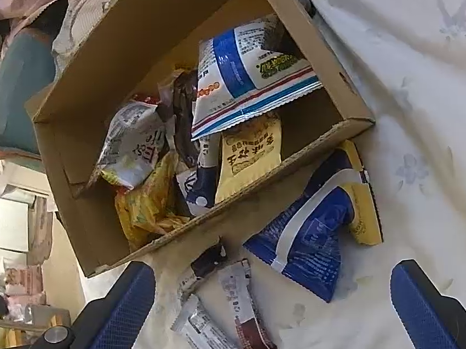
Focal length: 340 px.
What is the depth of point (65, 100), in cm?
30.2
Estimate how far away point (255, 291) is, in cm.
26.6
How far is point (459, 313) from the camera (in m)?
0.074
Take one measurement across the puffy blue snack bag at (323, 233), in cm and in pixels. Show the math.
Physical size ≈ 8.6 cm
Endpoints: (284, 274), (370, 186)
Size in pixels = √((370 − 284)² + (274 − 186)²) = 123 px
